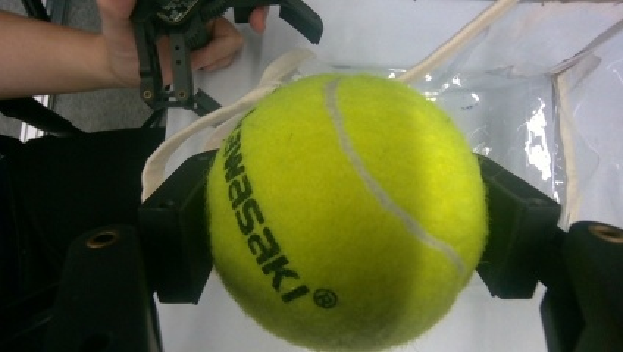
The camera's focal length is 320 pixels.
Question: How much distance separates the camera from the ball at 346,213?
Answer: 6.2 cm

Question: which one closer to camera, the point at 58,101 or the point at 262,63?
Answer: the point at 262,63

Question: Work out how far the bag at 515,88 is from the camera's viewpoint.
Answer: 31.0 cm

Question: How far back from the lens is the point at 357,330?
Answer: 6.5 cm

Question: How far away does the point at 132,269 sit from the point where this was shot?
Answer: 6.1 cm

